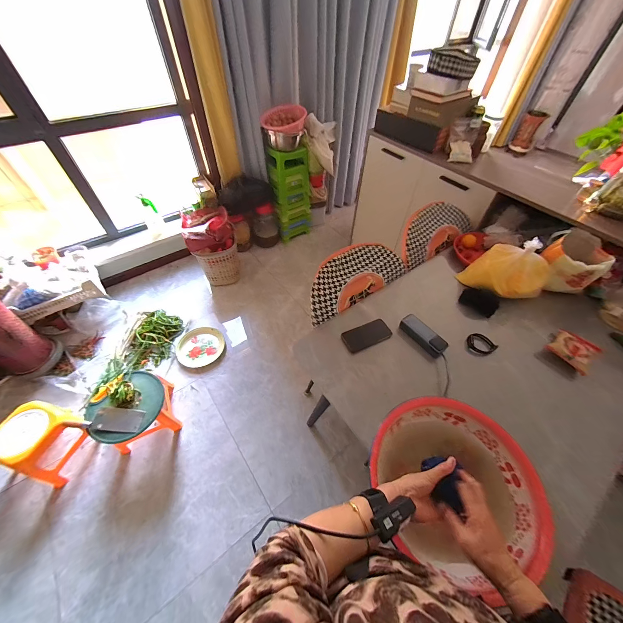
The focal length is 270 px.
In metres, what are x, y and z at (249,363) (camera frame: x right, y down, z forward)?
(-0.401, 0.333, 1.714)

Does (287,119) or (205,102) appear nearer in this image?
(205,102)

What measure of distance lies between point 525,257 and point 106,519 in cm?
209.7

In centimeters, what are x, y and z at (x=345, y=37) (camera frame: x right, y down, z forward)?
(24.8, -198.8, 193.2)

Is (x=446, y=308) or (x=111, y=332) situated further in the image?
(x=111, y=332)

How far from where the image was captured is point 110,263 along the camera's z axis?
1.963 m

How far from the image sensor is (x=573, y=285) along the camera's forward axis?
39.99 inches

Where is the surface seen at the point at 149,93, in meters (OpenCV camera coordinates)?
(-1.089, -1.467, 1.796)

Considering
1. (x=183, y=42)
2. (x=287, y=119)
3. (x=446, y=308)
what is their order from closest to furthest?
(x=446, y=308) → (x=183, y=42) → (x=287, y=119)

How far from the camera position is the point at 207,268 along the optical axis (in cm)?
198.9

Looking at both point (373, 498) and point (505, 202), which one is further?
point (505, 202)

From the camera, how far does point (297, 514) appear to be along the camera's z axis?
124.5 cm

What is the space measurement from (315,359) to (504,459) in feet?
1.738

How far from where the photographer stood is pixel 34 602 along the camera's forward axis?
1078 mm

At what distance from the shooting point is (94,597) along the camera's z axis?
1.098m

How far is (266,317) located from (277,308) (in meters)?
0.126

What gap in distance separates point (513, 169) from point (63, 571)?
9.088 ft

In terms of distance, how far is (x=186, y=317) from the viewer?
193.7cm

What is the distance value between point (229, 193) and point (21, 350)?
1.613 m

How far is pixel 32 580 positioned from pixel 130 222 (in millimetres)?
2011

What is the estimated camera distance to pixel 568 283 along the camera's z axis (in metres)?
1.016

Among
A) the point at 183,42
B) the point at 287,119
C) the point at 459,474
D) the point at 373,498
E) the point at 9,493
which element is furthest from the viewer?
the point at 287,119

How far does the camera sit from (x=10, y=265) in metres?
1.630
